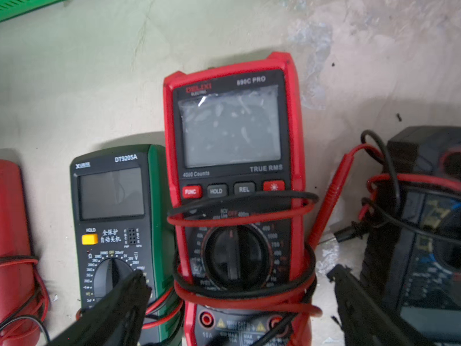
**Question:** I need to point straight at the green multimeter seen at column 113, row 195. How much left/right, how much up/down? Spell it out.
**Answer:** Left ten centimetres and up zero centimetres

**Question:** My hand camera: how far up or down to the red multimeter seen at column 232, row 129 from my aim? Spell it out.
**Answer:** Up six centimetres

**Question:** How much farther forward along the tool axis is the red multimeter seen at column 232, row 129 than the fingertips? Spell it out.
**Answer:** Four centimetres

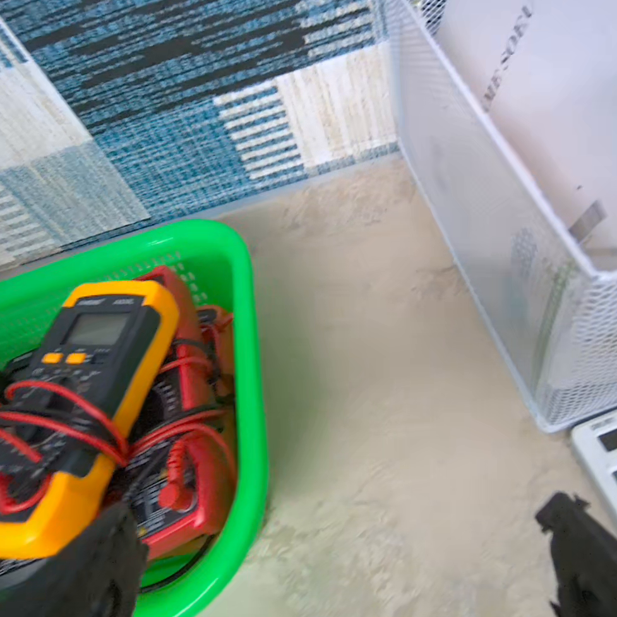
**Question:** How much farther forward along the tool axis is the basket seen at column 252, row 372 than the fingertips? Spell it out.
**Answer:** Fifteen centimetres

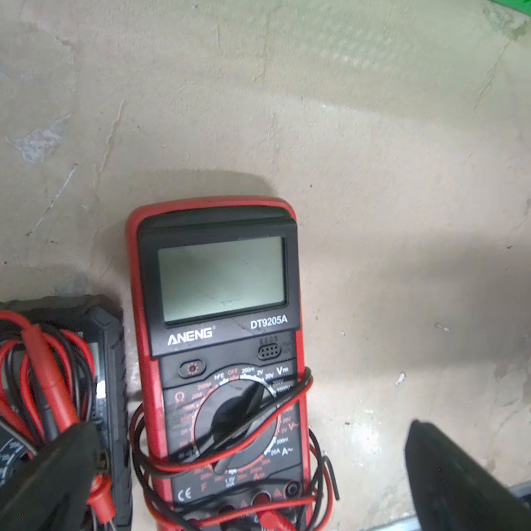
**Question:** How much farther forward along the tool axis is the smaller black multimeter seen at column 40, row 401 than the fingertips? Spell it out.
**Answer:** Three centimetres

